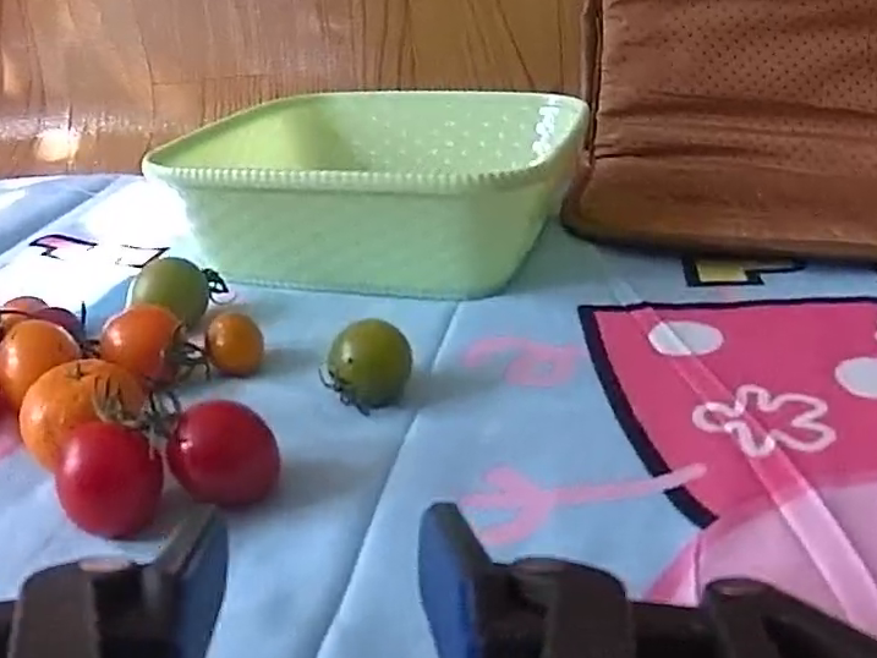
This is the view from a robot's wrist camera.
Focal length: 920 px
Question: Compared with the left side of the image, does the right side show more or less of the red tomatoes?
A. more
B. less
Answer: B.

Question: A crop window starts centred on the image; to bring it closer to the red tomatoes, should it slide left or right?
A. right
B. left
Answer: B.

